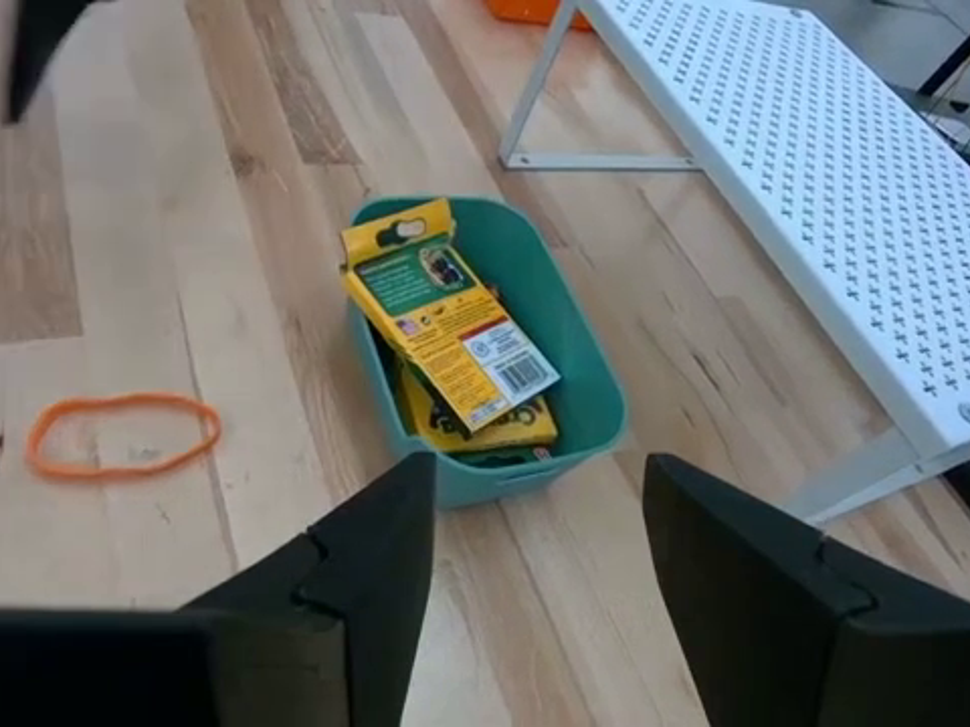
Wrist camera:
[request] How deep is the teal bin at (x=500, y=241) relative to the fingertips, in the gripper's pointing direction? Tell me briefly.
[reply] Close to 26.8 centimetres.
